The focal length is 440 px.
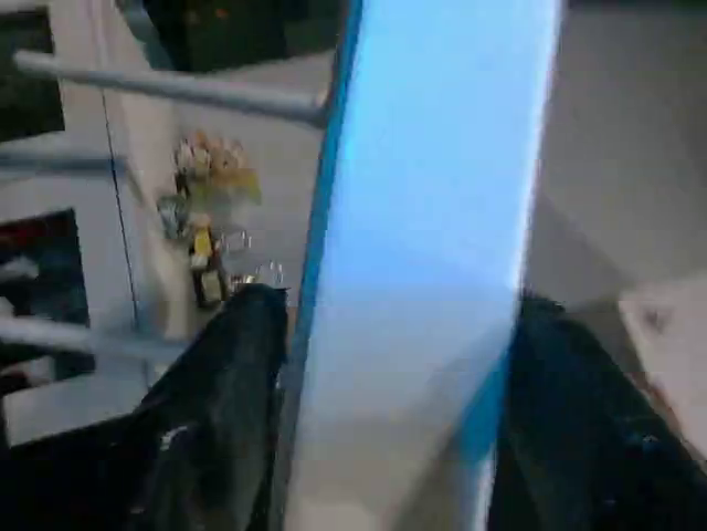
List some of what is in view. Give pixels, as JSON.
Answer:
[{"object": "table", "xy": [432, 166]}]

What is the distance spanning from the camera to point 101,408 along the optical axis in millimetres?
582

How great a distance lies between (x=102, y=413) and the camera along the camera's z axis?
1.910ft
